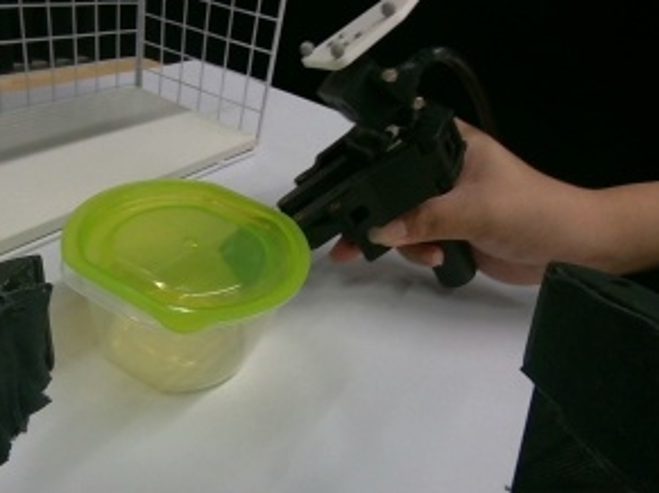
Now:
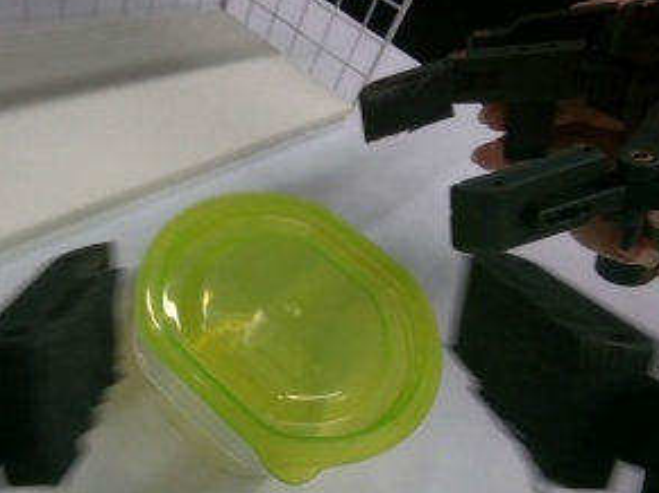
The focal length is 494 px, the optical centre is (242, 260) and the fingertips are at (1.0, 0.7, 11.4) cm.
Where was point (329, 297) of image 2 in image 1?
[217, 233]
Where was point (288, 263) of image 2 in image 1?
[187, 220]
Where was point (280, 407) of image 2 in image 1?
[185, 300]
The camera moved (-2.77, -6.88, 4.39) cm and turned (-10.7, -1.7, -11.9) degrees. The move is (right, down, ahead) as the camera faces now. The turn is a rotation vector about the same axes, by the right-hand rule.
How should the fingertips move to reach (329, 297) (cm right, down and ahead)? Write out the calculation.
In image 1: (217, 233)
Lens distortion: small
With the camera's turn undone = (217, 233) rotated by (10.7, 1.7, 11.9) degrees = (247, 136)
Shift in y = 136 - 297 = -161 px
Pixels from centre = 136 - 260 = -124 px
Depth = (focal length * move down - pixels from centre * move ahead) / shift = (494 * (-6.88) - (-124) * 4.39) / (-161) = (-3398.72 - (-544.36)) / (-161) = -2854.36 / (-161) = 17.7 cm
Right of the camera = (x - centre x) * depth / focal length = (329 - 242) * 17.7 / 494 = 3.1 cm
Down from the camera = (y - centre y) * depth / focal length = (297 - 260) * 17.7 / 494 = 1.3 cm
Offset = (right, down, depth) - fingertips = (3.1, 1.3, 17.7) - (1.0, 0.7, 11.4) = (2.1, 0.6, 6.3) cm
Is that point where the fingertips would close? no
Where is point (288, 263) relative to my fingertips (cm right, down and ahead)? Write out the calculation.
In image 1: (187, 220)
Lens distortion: small
With the camera's turn undone = (187, 220) rotated by (10.7, 1.7, 11.9) degrees = (220, 116)
Shift in y = 116 - 263 = -147 px
Pixels from centre = 116 - 260 = -144 px
Depth = (focal length * move down - pixels from centre * move ahead) / shift = (494 * (-6.88) - (-144) * 4.39) / (-147) = (-3398.72 - (-632.16)) / (-147) = -2766.56 / (-147) = 18.8 cm
Right of the camera = (x - centre x) * depth / focal length = (288 - 242) * 18.8 / 494 = 1.8 cm
Down from the camera = (y - centre y) * depth / focal length = (263 - 260) * 18.8 / 494 = 0.1 cm
Offset = (right, down, depth) - fingertips = (1.8, 0.1, 18.8) - (1.0, 0.7, 11.4) = (0.8, -0.6, 7.4) cm
Is that point where the fingertips would close? no
